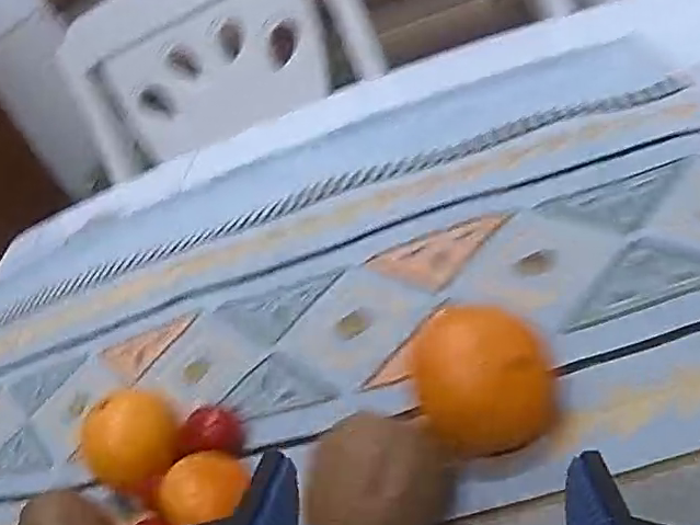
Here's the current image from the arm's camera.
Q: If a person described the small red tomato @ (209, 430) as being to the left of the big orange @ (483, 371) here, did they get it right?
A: Yes
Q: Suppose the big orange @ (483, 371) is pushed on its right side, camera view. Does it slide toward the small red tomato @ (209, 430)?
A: Yes
